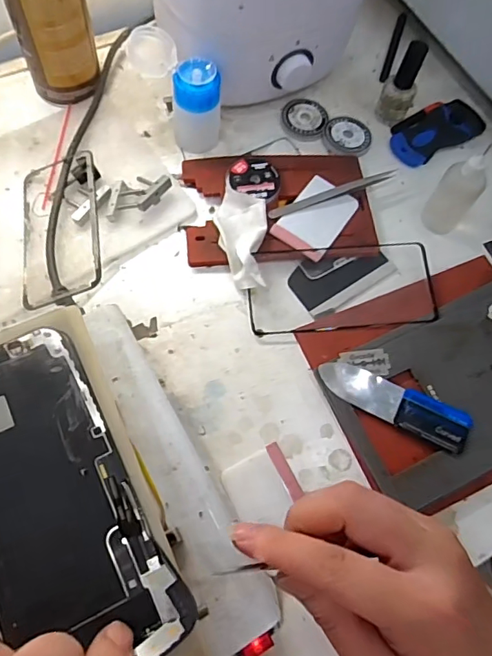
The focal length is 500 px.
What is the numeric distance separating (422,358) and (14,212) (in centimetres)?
36.4

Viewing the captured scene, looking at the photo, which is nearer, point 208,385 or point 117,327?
point 117,327

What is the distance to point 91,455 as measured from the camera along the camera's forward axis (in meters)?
0.220

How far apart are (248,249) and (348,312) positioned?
0.331ft

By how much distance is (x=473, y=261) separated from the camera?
0.449 m

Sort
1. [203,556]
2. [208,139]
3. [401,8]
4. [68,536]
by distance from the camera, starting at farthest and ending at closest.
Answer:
[401,8] > [208,139] > [203,556] > [68,536]

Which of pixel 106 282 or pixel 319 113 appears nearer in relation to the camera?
pixel 106 282

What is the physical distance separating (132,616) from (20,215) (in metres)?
0.343

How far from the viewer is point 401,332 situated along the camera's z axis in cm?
41.3

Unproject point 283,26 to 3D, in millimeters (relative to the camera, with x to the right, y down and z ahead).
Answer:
(31, -251, 415)

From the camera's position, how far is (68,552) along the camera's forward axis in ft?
0.671

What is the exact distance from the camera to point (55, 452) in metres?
0.219

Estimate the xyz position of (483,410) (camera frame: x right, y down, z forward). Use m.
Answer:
(0.184, 0.064, 0.385)

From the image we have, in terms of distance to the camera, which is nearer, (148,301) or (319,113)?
(148,301)

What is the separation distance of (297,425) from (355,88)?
36.4cm

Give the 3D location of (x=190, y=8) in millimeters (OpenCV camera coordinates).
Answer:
(-44, -254, 398)

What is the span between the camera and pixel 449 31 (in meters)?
0.517

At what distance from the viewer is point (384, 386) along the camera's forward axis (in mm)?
420

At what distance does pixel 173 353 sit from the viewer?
0.401 meters

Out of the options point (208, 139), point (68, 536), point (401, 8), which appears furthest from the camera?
point (401, 8)

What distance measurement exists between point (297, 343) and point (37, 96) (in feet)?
1.144

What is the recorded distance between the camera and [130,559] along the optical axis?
8.10 inches

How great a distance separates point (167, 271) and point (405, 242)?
218mm
